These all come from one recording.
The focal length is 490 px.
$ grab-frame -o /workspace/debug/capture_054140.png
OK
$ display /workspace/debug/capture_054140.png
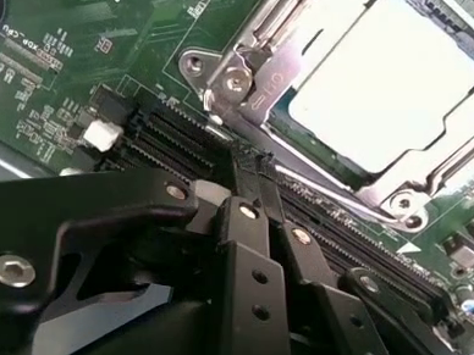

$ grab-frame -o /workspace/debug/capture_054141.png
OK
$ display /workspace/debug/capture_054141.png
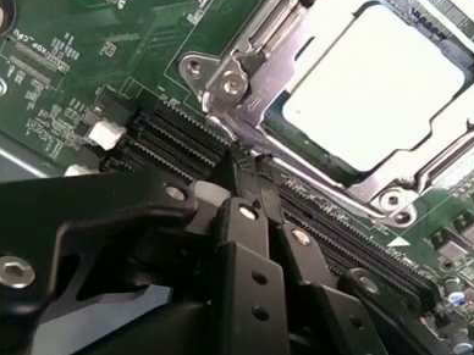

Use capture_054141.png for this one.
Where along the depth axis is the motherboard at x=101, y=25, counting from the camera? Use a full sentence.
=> From the lens, the motherboard at x=101, y=25 is about 15.1cm away.
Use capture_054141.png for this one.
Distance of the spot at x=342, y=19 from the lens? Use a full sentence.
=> The distance between the lens and the spot at x=342, y=19 is 13.9cm.
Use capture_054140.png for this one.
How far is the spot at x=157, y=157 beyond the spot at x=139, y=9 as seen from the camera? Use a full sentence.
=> Along the optical axis, the spot at x=157, y=157 is offset behind the spot at x=139, y=9 by 2.1cm.
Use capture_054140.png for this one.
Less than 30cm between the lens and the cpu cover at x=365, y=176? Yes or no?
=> yes
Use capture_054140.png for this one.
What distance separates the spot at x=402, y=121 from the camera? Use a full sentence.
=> The distance from the camera to the spot at x=402, y=121 comes out to 14.7cm.
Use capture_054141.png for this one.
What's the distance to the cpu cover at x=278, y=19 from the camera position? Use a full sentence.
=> The camera sees the cpu cover at x=278, y=19 at a depth of 14.2cm.
